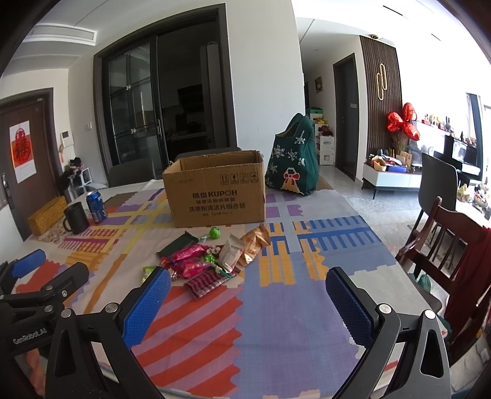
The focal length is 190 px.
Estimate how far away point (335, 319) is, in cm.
21.5
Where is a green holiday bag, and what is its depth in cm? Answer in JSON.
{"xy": [292, 165], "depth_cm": 54.6}
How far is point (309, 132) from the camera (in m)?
0.524
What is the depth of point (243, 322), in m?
0.232
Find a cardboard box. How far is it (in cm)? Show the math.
Position in the image: (215, 189)
Edge pixels: (166, 193), (265, 185)
Apparent span = sqrt((265 - 166)**2 + (193 - 185)**2) = 99 px
Actual span ~ 22.8 cm
Distance = focal length * actual span / apparent span = 190 * 22.8 / 99 = 43.8 cm
